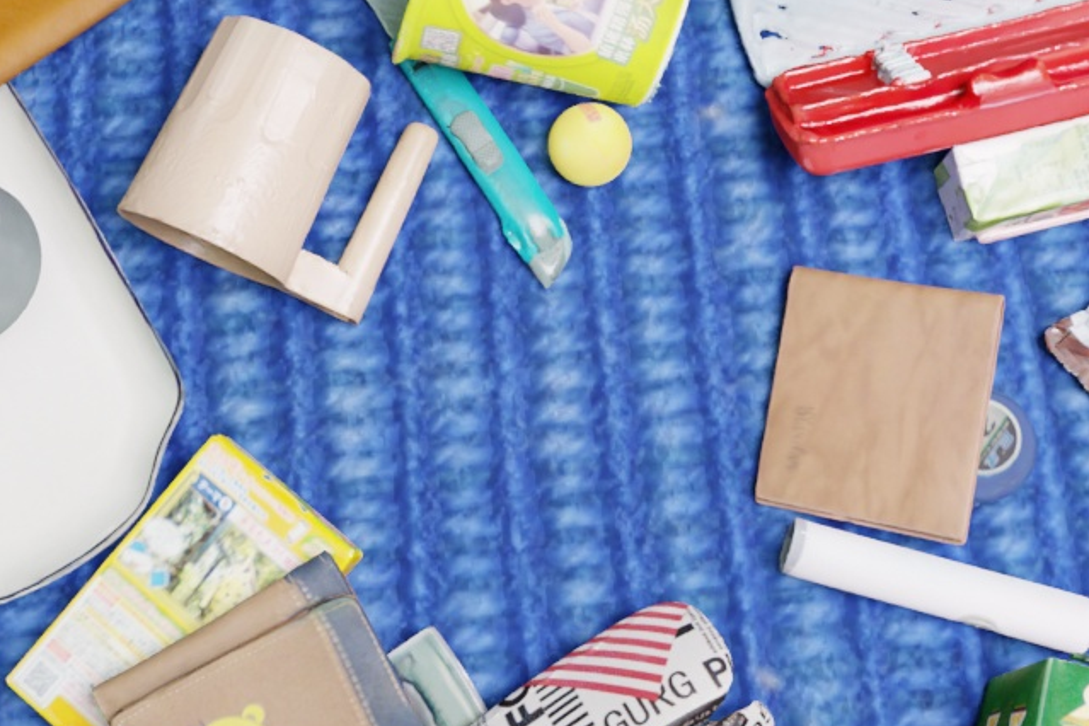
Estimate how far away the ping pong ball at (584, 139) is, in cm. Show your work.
Endpoints: (546, 144), (633, 144)
Real size ≈ 4.2 cm
Size in the image = 633 - 546 = 87 px
Focal length ≈ 1560 px
Depth = focal length · real size / size in the image = 1560 · 4.2 / 87 = 75.3 cm
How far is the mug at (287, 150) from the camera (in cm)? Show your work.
Endpoints: (171, 110), (405, 219)
Real size ≈ 12.2 cm
Size in the image = √((405 - 171)² + (219 - 110)²) = 258 px
Depth = focal length · real size / size in the image = 1560 · 12.2 / 258 = 73.8 cm
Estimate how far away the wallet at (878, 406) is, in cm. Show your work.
Endpoints: (901, 281), (859, 525)
Real size ≈ 11.5 cm
Size in the image = √((901 - 859)² + (525 - 281)²) = 248 px
Depth = focal length · real size / size in the image = 1560 · 11.5 / 248 = 72.3 cm
